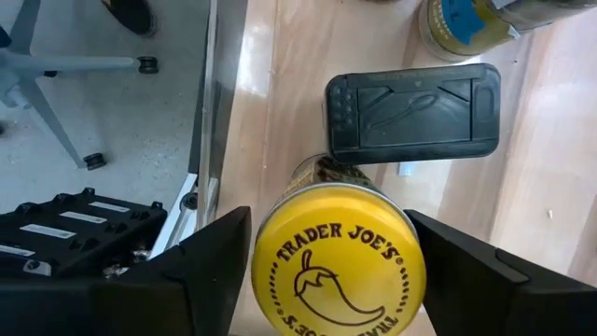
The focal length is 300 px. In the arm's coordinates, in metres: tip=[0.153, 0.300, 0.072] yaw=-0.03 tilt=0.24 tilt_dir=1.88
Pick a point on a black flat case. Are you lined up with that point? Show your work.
Black flat case: at (410, 112)
Spot straight below the gripper: (328, 221)
Gap right in the image: about 0.026 m
Gap up in the image: about 0.039 m
Image right, in the arm's axes = (cos(yaw), sin(yaw)) = (cos(-0.03), sin(-0.03)) = (1.000, -0.030)
Image up, in the arm's axes = (-sin(yaw), cos(yaw)) = (0.030, 1.000)
Move = gap right * image right + gap up * image up = 0.026 * (1.000, -0.030) + 0.039 * (0.030, 1.000) = (0.027, 0.038) m
Target = tip + move = (0.153, 0.300) + (0.027, 0.038) = (0.180, 0.338) m
Length of the move = sqrt(0.027^2 + 0.038^2) = 0.047 m
Lined up (within 0.02 m)? 0.047 >= 0.02, so no
